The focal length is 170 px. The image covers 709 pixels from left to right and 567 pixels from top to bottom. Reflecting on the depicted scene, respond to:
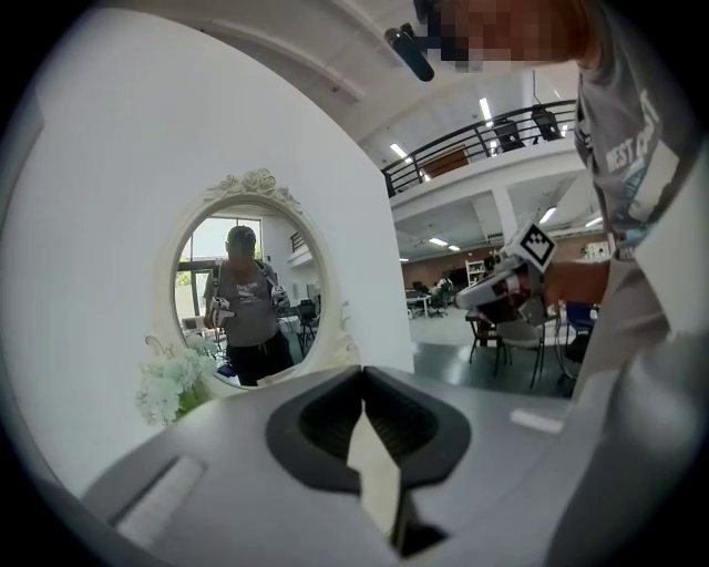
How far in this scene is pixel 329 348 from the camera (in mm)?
565

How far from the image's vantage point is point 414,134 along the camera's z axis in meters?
3.852

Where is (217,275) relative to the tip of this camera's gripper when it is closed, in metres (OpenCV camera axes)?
(-0.408, -0.075, 0.279)

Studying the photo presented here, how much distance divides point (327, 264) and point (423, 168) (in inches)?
134.86

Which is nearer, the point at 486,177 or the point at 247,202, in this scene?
the point at 247,202

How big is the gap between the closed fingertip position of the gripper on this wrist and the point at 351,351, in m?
0.575

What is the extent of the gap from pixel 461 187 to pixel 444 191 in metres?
0.289

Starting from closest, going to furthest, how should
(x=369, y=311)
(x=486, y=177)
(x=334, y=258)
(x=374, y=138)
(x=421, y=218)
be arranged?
(x=334, y=258), (x=369, y=311), (x=486, y=177), (x=421, y=218), (x=374, y=138)

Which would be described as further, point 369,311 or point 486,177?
point 486,177

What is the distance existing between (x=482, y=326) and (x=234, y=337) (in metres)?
2.691

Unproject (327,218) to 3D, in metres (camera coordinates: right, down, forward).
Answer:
(-0.128, -0.260, 0.642)

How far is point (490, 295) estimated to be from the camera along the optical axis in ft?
0.735

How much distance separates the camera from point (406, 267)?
561.9 centimetres

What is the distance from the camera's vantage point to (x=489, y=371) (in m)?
1.603

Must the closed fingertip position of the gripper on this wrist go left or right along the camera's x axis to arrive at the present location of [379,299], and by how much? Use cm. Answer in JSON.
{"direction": "right", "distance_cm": 9.8}

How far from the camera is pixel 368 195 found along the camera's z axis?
93.5cm

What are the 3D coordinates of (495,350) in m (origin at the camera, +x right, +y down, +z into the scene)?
(2.070, 1.030, 2.011)

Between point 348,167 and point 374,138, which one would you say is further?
point 374,138

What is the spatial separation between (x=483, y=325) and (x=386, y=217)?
209.5 cm

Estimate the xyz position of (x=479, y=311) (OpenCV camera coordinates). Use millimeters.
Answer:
(215, 52, 259)

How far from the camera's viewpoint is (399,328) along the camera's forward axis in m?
1.009

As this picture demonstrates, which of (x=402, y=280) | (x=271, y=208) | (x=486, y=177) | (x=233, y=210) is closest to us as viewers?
(x=233, y=210)

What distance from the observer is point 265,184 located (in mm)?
428

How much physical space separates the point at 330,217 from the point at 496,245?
6503 millimetres

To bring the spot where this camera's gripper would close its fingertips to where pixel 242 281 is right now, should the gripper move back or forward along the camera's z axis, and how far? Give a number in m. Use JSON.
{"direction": "forward", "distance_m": 0.332}

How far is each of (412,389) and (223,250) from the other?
0.552 m

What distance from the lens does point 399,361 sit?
958 mm
